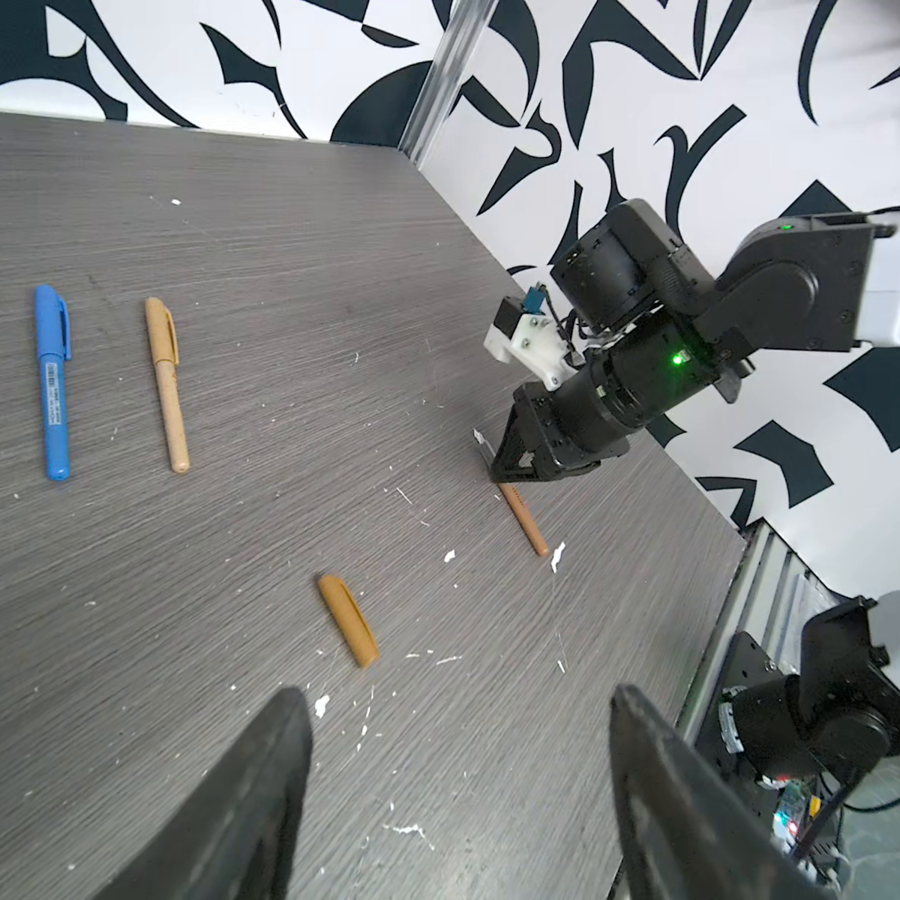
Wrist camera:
Which way would a fan aimed from the orange-brown pen cap at (x=341, y=604) at the tan pen at (x=157, y=313) push the air, right or left as seen by the camera?
Left
After an up-down flip of the picture, where would the orange-brown pen cap at (x=341, y=604) sit relative to the blue pen at (x=52, y=313): right or left?
Right
In standard image coordinates, where y grows downward, which of the tan pen at (x=157, y=313) or the orange-brown pen cap at (x=341, y=604) has the smaller y value?
The tan pen
If this photo were flipped top to bottom, which half would the blue pen at (x=52, y=313) appear in, right or left?
Left
Pushing the tan pen at (x=157, y=313) rightward: does that bring it nearer the image centre?
Yes
